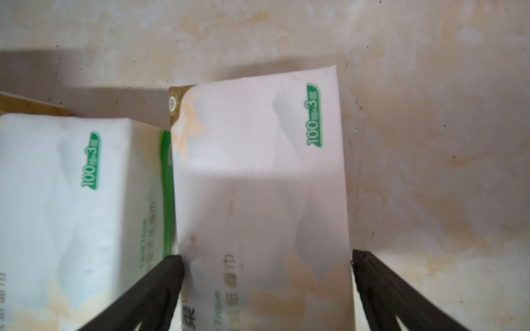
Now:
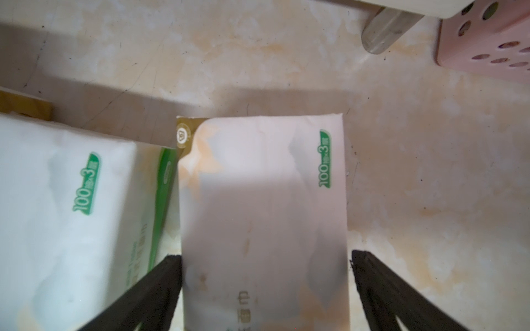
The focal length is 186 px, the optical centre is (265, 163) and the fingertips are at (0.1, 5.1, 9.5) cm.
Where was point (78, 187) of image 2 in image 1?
[83, 164]
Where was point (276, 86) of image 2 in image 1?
[266, 55]
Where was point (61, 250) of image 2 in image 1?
[76, 224]
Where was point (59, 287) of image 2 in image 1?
[78, 258]
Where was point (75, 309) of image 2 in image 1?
[94, 279]
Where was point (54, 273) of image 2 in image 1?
[73, 246]
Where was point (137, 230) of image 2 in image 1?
[145, 207]
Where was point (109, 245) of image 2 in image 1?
[117, 216]
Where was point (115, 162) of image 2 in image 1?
[113, 138]
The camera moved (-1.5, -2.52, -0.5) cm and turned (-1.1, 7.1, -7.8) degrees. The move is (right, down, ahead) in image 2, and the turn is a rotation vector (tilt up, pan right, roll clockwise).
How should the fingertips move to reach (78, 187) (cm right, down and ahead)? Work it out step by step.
Match in image 1: (83, 164)
Lens distortion: small
Without the rotation = (83, 164) rotated by (1.1, -7.1, 7.8) degrees = (33, 130)
Parallax in y = 130 - 187 = -57 px
Pixels from centre = 130 - 163 = -33 px
Depth = (focal length × move down - pixels from centre × move ahead) / parallax = (186 × (-2.52) - (-33) × (-0.5)) / (-57) = (-468.72 - 16.5) / (-57) = -485.22 / (-57) = 8.5 cm
Right of the camera ≈ -8.7 cm
Down from the camera ≈ 1.0 cm
Offset = (right, down, depth) - fingertips = (-8.7, 1.0, 8.5) - (0.1, 5.1, 9.5) = (-8.8, -4.1, -1.0) cm
Between the fingers? no
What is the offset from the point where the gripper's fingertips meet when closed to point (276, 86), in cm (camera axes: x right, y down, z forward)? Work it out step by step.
Match in image 1: (266, 55)
Lens distortion: small
Without the rotation = (266, 55) rotated by (1.1, -7.1, 7.8) degrees = (258, 50)
Parallax in y = 50 - 86 = -36 px
Pixels from centre = 50 - 163 = -113 px
Depth = (focal length × move down - pixels from centre × move ahead) / parallax = (186 × (-2.52) - (-113) × (-0.5)) / (-36) = (-468.72 - 56.5) / (-36) = -525.22 / (-36) = 14.6 cm
Right of the camera ≈ 0.8 cm
Down from the camera ≈ -5.6 cm
Offset = (right, down, depth) - fingertips = (0.8, -5.6, 14.6) - (0.1, 5.1, 9.5) = (0.7, -10.7, 5.1) cm
Between the fingers? no
